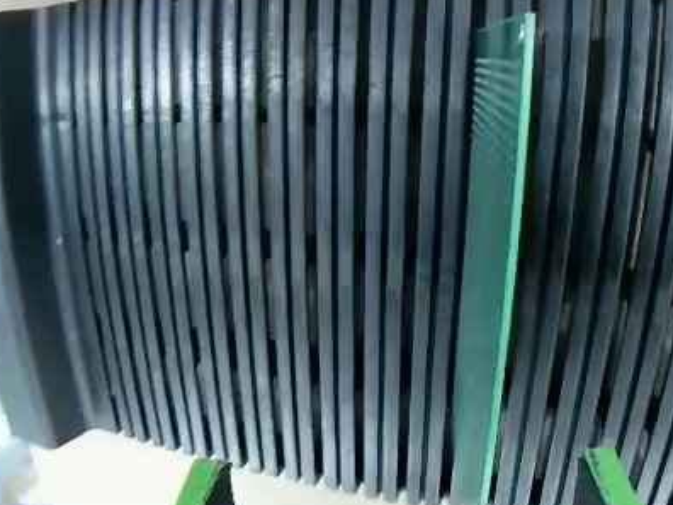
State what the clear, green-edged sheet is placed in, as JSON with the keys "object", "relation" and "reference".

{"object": "clear green-edged sheet", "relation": "in", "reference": "black slotted rack"}

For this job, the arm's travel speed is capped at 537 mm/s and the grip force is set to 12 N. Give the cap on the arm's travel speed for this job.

537 mm/s

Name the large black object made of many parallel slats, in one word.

Rack

Guess how far pixel (x=458, y=101) is from the lens. I need it in cm. A rough figure will do.

16

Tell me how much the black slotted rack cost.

Can't tell from the photo.

How far off is pixel (x=16, y=378) from whoever took this picture? I need it in cm. A rough figure will do.

23

For this image, determine the depth of the rack @ (x=204, y=216). I need it in cm. A rough figure will do.

20

